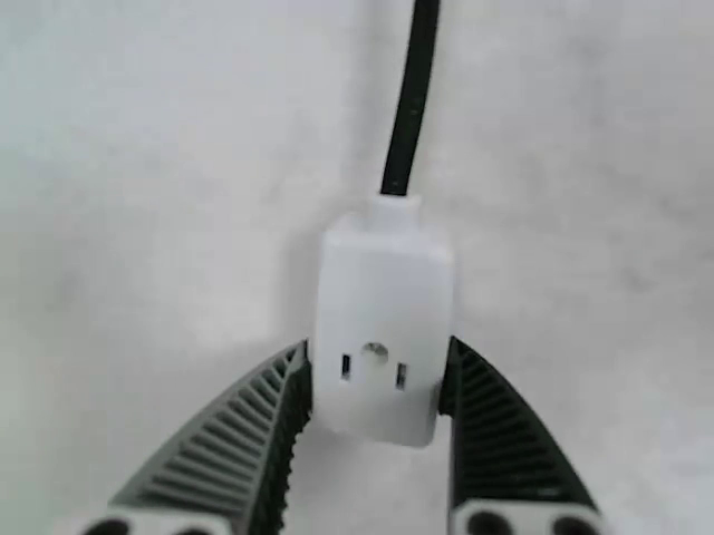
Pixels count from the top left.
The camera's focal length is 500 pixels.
What would you say the width of the socket located at (377, 324) is?
2.9cm
What is the maximum extent of the socket located at (377, 324)?
5.6cm
